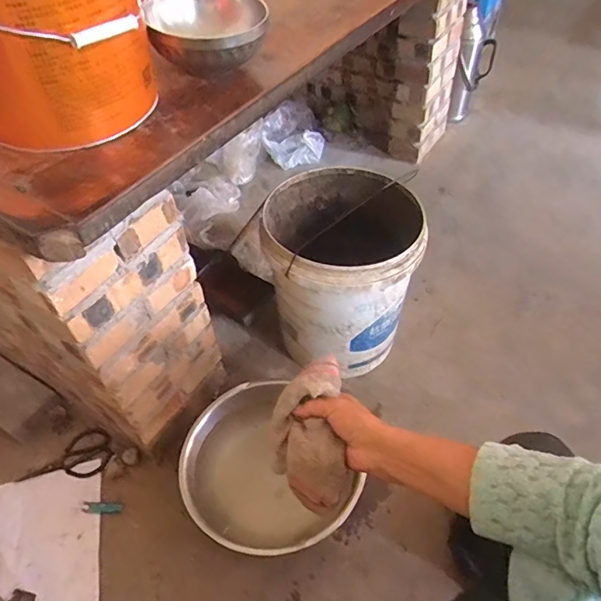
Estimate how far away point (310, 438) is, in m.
0.515
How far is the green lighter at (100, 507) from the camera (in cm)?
88.8
